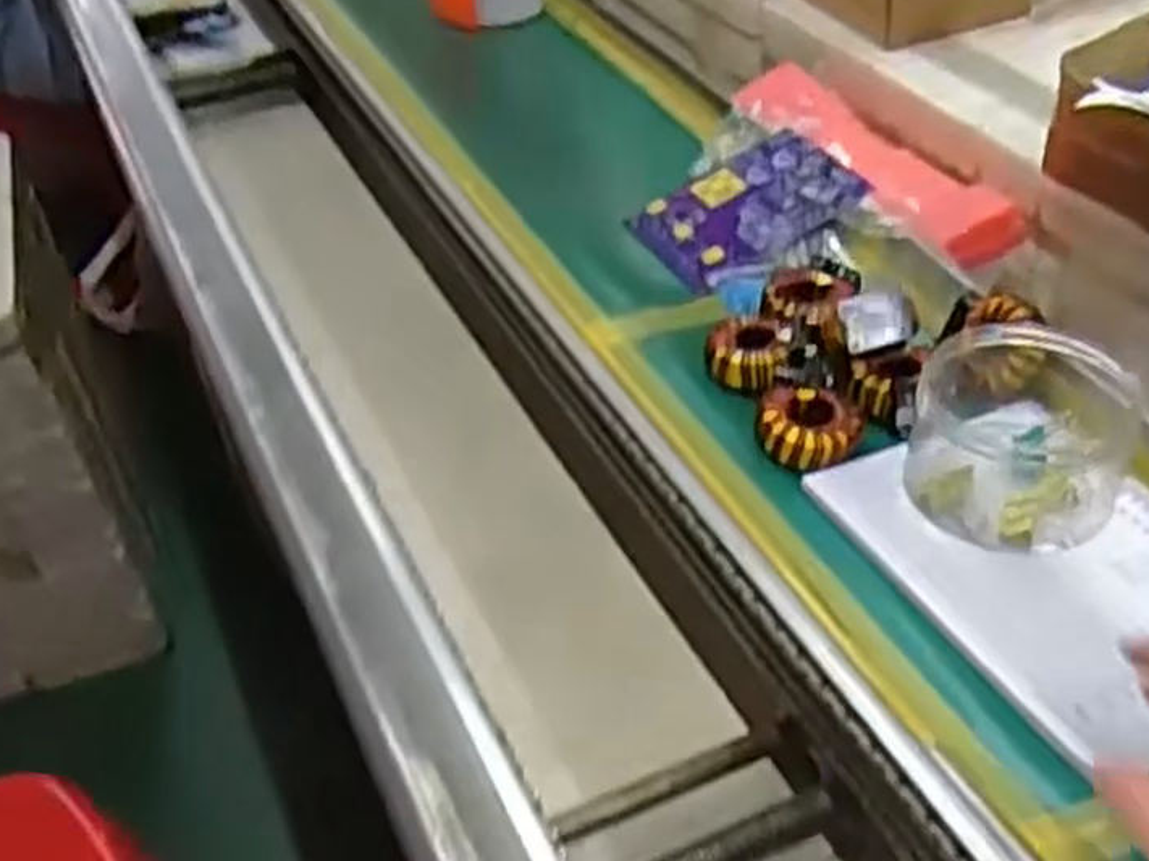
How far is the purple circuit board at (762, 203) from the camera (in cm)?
75.4
